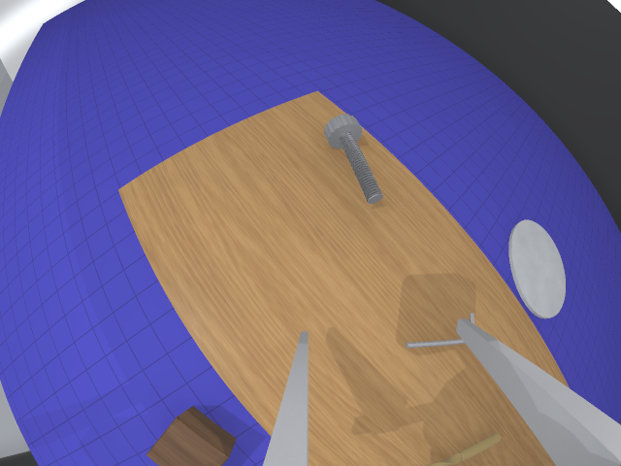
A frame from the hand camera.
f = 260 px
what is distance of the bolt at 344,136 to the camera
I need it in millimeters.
Roughly 188 mm from the viewpoint.

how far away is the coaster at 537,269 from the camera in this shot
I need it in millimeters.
I'd say 187 mm.

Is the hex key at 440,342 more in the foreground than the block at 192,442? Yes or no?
No.

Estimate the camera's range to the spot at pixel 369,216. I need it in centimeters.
It's 18.4 cm away.

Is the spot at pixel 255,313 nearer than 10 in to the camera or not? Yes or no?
Yes.

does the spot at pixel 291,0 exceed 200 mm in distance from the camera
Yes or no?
Yes.

